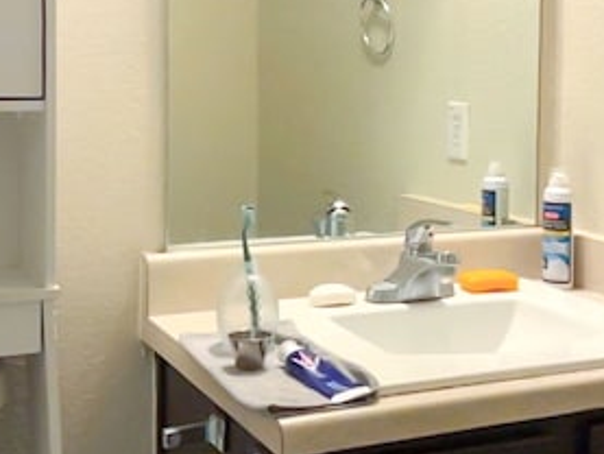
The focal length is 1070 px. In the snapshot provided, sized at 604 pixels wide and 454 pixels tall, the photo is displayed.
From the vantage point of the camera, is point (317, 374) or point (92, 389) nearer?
point (317, 374)

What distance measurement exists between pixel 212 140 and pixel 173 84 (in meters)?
0.11

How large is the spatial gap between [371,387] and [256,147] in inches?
23.5

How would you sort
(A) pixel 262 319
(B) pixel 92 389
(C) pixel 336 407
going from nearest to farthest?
(C) pixel 336 407 → (A) pixel 262 319 → (B) pixel 92 389

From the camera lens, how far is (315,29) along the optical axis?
176 cm

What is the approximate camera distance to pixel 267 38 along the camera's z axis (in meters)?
1.69

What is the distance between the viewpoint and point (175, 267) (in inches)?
61.9

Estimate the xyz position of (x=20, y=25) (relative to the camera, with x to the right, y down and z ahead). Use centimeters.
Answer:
(-34, -25, 132)

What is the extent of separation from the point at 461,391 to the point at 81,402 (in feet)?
2.08

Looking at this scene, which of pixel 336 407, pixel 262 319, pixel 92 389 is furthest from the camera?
pixel 92 389

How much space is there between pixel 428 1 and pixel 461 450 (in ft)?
2.96

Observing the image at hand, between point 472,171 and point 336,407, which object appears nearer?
point 336,407

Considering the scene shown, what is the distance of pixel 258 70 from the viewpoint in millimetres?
1677

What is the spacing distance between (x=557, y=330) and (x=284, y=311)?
1.31 ft

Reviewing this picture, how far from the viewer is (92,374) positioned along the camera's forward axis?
1.60 meters

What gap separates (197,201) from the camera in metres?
1.64

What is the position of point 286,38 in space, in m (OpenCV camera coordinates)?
(-0.02, -0.30, 1.72)

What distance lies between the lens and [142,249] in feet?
5.25

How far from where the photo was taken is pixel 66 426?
1596 millimetres

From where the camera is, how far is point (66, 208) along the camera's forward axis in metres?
1.55

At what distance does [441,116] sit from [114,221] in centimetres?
61

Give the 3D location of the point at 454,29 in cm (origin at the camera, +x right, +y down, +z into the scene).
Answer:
(27, -34, 185)

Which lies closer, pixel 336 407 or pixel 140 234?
pixel 336 407
